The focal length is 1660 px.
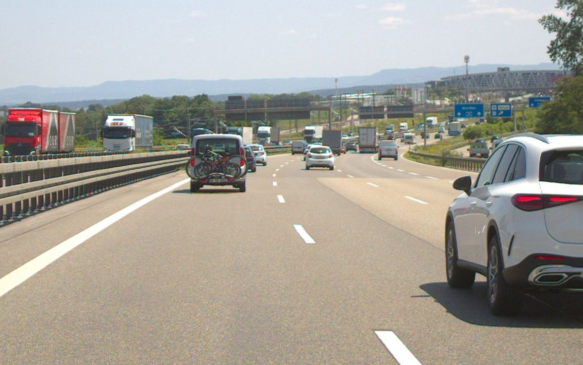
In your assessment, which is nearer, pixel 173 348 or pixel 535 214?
pixel 173 348

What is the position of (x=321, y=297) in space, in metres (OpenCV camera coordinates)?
(0.30, 1.14, 16.68)

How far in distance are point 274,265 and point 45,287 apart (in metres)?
4.11

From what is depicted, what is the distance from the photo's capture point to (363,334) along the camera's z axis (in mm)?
13672

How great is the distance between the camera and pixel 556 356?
12.4 metres

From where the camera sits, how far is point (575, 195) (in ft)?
42.8

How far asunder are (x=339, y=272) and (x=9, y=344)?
7370 millimetres

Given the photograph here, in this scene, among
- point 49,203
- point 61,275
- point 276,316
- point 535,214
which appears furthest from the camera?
point 49,203

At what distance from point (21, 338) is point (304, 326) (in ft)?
8.23

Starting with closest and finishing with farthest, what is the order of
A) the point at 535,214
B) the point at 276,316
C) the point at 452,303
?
the point at 535,214, the point at 276,316, the point at 452,303

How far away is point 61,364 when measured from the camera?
11.6m

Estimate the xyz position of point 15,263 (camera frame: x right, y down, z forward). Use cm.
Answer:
(-347, 101, 2081)

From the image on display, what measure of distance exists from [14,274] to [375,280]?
4.15 meters

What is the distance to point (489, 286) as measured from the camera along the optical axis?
1629 centimetres

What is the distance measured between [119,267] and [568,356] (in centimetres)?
887

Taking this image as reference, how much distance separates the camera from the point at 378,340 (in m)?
13.1

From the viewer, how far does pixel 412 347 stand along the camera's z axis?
12.8 meters

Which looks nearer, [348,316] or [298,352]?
[298,352]

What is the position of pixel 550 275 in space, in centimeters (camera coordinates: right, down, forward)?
(200, 72, 1300)

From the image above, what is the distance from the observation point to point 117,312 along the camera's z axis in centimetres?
1495

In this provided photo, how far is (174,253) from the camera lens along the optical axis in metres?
23.1

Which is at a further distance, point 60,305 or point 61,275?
point 61,275

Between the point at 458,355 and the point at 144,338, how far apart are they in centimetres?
256
